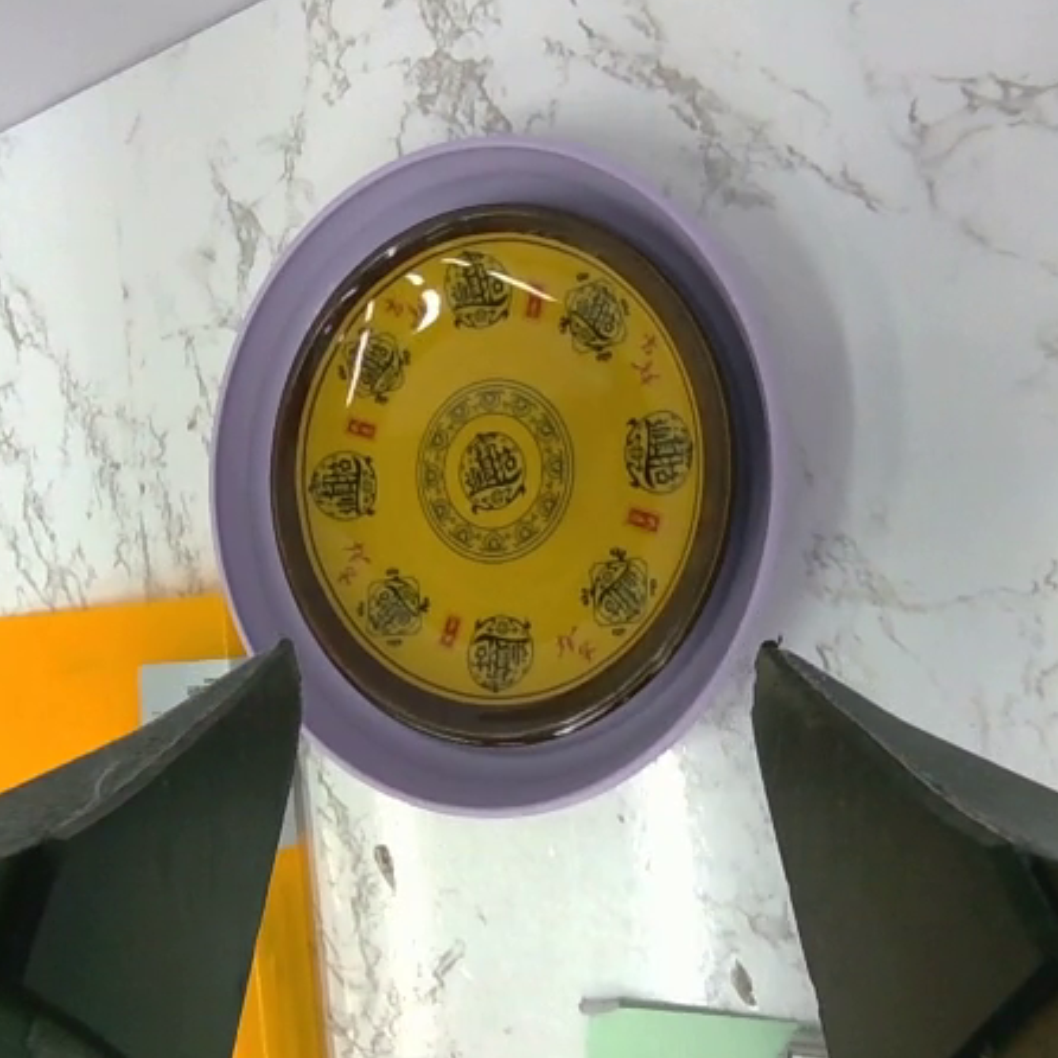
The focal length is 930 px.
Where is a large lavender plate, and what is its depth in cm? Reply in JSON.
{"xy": [257, 482], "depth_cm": 31.9}
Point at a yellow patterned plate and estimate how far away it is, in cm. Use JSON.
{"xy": [499, 468], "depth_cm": 27.9}
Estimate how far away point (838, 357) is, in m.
0.247
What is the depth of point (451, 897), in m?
0.311
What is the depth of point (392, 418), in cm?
29.7
